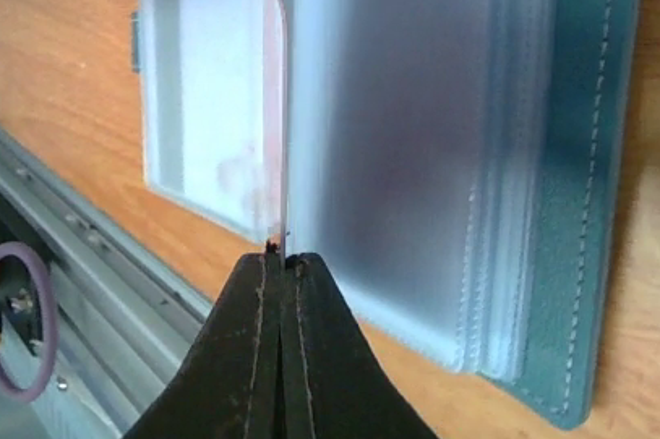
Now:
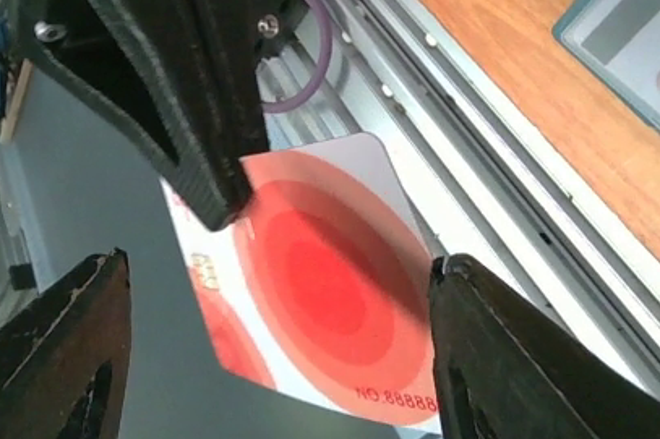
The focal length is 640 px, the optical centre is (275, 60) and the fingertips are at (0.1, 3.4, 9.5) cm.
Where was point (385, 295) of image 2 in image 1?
out of view
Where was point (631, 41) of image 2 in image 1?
[184, 157]
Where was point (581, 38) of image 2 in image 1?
[157, 177]
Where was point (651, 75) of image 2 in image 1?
[214, 184]
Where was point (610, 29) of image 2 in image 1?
[168, 155]
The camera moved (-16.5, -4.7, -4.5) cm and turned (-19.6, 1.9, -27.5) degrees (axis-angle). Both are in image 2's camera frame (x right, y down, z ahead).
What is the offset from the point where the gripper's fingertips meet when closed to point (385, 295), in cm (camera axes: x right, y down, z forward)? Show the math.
Same point in image 1: out of view, so can't triangulate
Estimated depth ≈ 10.4 cm
Right of the camera = (x - centre x) · depth / focal length = (385 - 275) · 10.4 / 640 = 1.8 cm
Down from the camera = (y - centre y) · depth / focal length = (295 - 60) · 10.4 / 640 = 3.8 cm
From the fingertips = (right, down, depth) - fingertips = (1.8, 3.8, 10.4) - (0.1, 3.4, 9.5) = (1.7, 0.4, 0.9) cm
Between the fingers? maybe
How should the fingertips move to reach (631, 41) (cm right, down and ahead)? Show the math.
Same point in image 1: (184, 157)
Lens distortion: small
Corrected for the turn = (184, 157) rotated by (19.6, -1.9, 27.5) degrees = (178, -116)
Disparity in x = 178 - 631 = -453 px
Pixels from centre = 178 - 275 = -97 px
Depth = (focal length · move right - pixels from centre · move ahead) / disparity = (640 · (-16.5) - (-97) · (-4.5)) / (-453) = (-10560 - 436.5) / (-453) = -10996.5 / (-453) = 24.3 cm
Right of the camera ≈ 13.7 cm
Down from the camera ≈ -0.7 cm
From the fingertips = (right, down, depth) - fingertips = (13.7, -0.7, 24.3) - (0.1, 3.4, 9.5) = (13.6, -4.1, 14.8) cm
Between the fingers? no
